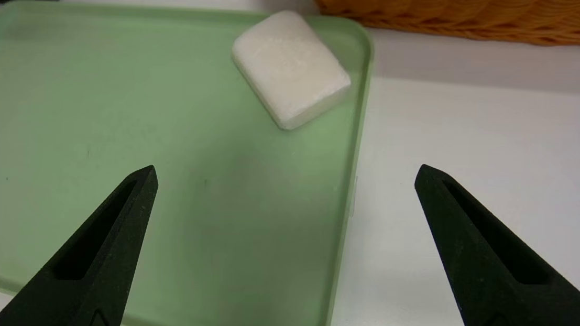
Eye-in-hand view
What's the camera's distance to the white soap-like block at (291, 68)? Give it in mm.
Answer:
246 mm
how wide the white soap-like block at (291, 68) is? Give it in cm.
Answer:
6.1 cm
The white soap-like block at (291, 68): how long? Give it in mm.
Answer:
85 mm
